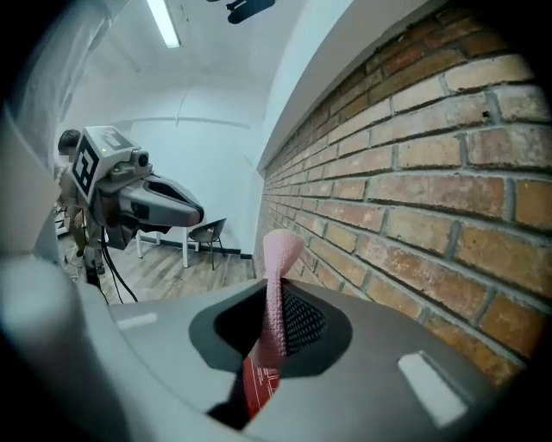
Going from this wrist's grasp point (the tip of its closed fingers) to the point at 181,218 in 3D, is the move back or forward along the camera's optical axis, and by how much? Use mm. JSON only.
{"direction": "forward", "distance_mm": 30}

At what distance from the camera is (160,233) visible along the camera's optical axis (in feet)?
6.000

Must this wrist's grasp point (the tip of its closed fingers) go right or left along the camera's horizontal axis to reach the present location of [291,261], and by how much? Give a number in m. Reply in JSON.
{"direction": "right", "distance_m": 0.021}

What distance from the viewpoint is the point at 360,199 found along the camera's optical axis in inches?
9.99

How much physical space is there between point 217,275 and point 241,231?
813mm

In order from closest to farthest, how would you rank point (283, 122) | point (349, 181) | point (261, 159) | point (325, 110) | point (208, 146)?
point (349, 181) < point (325, 110) < point (283, 122) < point (261, 159) < point (208, 146)

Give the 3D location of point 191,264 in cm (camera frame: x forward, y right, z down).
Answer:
(157.2, -118.5, 66.2)

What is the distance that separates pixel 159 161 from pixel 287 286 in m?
2.629

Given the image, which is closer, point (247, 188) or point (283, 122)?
point (283, 122)

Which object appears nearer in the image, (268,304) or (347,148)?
(268,304)

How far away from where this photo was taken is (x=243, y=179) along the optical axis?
1.977 meters

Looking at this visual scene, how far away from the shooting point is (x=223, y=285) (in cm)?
135.2

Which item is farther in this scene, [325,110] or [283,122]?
[283,122]

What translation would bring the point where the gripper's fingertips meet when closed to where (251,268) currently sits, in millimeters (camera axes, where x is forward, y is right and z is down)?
(1746, -358, 707)

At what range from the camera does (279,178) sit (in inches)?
40.40

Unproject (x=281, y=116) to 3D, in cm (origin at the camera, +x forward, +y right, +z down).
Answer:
(53.8, 2.8, -48.5)

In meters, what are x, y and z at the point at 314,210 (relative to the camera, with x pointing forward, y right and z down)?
(0.442, 0.135, -0.025)

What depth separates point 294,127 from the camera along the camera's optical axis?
64.4cm

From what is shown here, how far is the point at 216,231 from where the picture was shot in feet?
5.437

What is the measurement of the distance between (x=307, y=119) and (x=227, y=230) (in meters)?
1.925

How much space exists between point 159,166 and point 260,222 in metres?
1.947

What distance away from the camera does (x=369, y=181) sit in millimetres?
232

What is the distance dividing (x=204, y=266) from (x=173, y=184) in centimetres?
184.2

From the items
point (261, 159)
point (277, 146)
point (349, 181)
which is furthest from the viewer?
point (261, 159)

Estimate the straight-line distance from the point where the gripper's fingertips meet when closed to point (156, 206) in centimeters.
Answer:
14.2

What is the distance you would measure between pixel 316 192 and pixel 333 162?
0.389 ft

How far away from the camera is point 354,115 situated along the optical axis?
265 millimetres
